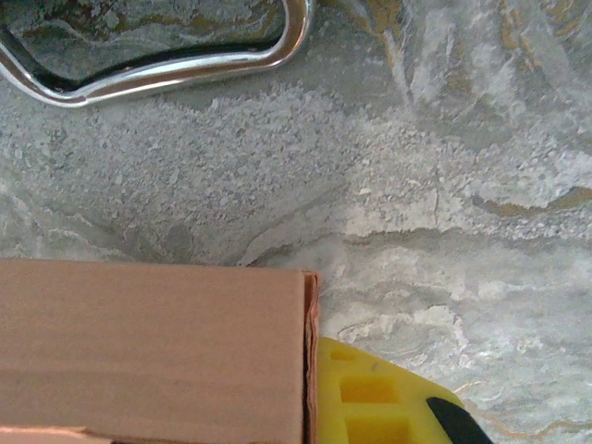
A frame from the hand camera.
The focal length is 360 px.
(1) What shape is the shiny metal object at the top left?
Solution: A rounded loop
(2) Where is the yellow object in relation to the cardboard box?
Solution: The yellow object is just to the right of the cardboard box, partly hidden by it.
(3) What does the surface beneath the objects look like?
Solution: Grey, marbled stone
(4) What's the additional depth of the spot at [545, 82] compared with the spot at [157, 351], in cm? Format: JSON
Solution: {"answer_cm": 4.2}
